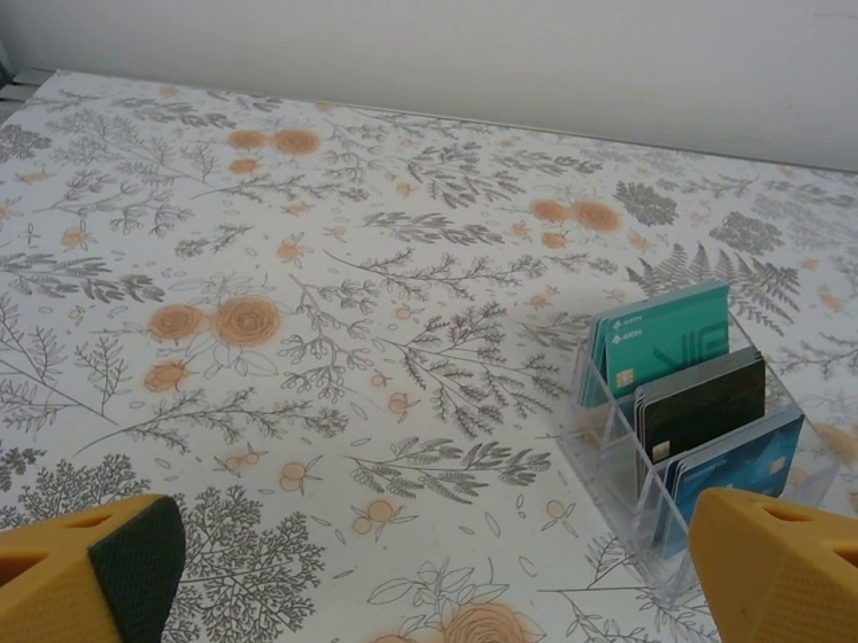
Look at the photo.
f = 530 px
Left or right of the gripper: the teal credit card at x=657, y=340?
Right.
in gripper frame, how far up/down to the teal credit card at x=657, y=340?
2.1 inches down.
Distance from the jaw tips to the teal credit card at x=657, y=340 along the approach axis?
6.7 inches.
